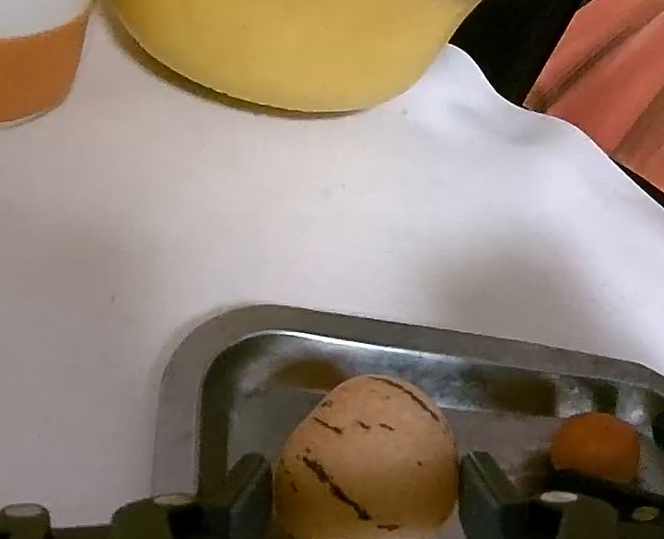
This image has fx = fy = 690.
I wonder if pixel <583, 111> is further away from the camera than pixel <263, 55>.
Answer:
Yes.
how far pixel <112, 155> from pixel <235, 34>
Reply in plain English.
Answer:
The distance of pixel <112, 155> from pixel <235, 34> is about 0.070 m.
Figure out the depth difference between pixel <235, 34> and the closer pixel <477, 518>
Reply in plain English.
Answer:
Pixel <235, 34> is farther from the camera than pixel <477, 518> by 0.145 m.
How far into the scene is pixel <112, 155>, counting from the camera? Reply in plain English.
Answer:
Pixel <112, 155> appears at a camera distance of 0.262 m.
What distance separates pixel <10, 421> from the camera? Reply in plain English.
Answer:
The distance from the camera to pixel <10, 421> comes out to 0.168 m.
